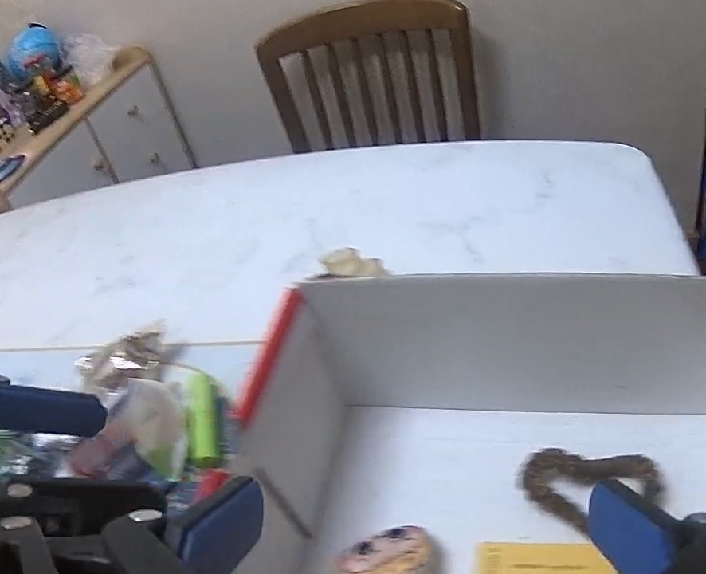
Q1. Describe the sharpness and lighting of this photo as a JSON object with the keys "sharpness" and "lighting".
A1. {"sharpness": "somewhat blurry", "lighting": "evenly lit indoors"}

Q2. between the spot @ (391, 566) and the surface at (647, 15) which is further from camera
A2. The surface at (647, 15).

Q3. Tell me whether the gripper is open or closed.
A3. The gripper is open, with its blue-tipped fingers spread well apart.

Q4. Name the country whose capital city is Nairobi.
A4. Kenya

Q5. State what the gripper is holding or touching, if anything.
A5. The gripper doesn't appear to be holding anything.

